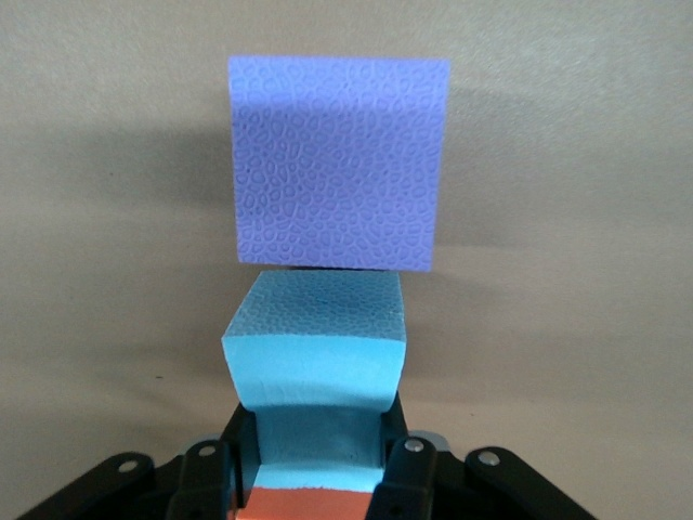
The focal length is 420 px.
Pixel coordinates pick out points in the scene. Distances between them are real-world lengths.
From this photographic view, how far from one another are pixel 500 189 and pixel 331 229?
92mm

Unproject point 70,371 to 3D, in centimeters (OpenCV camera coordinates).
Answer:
(-15.2, 6.0, 22.7)

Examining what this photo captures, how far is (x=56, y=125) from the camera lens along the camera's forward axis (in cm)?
18.4

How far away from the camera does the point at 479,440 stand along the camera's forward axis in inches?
8.69

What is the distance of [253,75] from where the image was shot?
0.110m

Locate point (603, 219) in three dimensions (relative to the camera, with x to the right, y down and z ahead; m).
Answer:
(0.109, -0.018, 0.179)

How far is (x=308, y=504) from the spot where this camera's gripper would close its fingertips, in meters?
0.048

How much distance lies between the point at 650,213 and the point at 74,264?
0.267m

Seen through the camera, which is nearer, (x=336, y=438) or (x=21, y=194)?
(x=336, y=438)

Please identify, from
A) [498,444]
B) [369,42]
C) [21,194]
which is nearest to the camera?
[369,42]

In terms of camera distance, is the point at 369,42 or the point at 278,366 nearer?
the point at 278,366

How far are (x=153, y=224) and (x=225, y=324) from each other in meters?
0.059

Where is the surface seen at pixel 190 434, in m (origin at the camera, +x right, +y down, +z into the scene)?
(-0.090, 0.098, 0.235)

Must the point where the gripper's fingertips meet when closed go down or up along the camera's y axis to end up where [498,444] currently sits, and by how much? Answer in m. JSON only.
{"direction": "down", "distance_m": 0.037}

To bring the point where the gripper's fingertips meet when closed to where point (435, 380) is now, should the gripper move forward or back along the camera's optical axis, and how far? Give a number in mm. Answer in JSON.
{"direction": "forward", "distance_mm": 47}

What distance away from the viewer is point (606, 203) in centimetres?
17.6

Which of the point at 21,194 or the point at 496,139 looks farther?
the point at 21,194

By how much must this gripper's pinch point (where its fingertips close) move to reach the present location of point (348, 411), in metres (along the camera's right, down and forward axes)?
(0.010, -0.012, -0.031)

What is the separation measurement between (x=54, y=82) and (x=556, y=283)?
0.237 m

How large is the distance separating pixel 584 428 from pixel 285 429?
0.164 m

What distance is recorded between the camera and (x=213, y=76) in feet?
0.565

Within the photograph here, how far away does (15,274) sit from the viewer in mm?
210

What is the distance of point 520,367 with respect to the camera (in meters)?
0.205

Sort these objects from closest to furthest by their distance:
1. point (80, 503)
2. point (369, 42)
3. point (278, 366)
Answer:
point (80, 503) < point (278, 366) < point (369, 42)

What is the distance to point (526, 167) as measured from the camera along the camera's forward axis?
0.174m

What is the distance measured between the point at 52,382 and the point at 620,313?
296mm

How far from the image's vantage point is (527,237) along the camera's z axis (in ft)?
0.603
